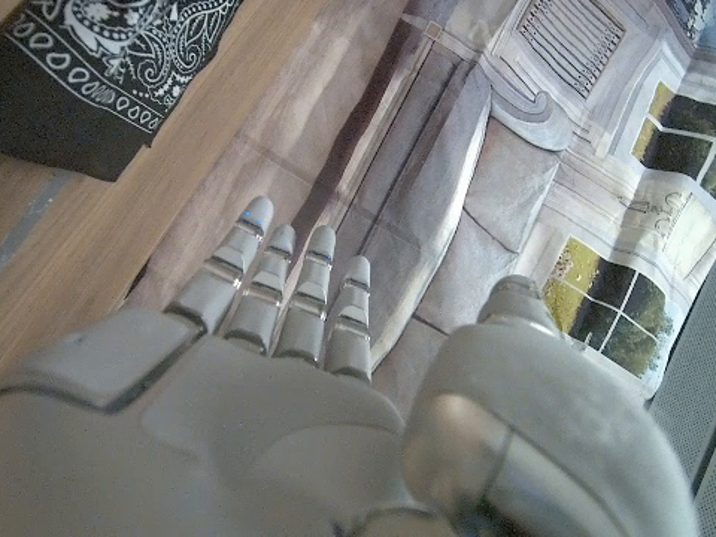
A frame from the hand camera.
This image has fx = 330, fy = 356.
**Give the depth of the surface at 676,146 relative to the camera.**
0.694 meters

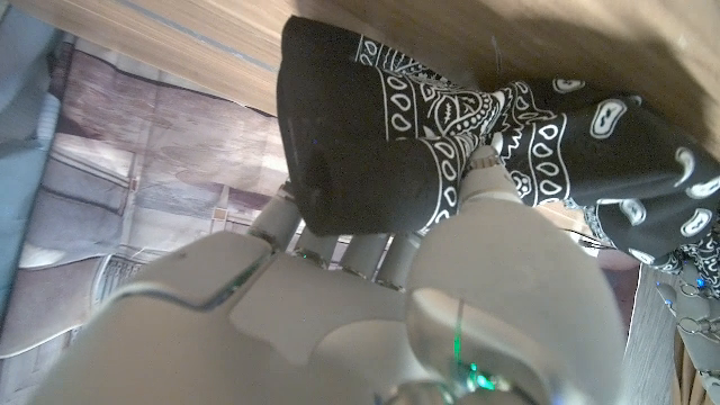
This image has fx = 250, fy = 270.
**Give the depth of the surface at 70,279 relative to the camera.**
0.494 meters

